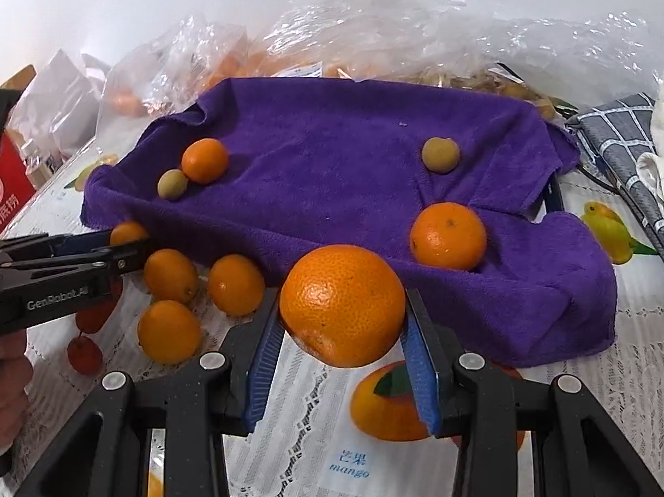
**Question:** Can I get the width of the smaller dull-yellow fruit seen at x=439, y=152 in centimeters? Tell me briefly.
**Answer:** Around 2.8 centimetres, I'd say.

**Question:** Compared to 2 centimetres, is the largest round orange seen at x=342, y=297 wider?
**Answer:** Yes

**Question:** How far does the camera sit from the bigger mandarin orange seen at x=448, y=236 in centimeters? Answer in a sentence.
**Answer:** That's 16.1 centimetres.

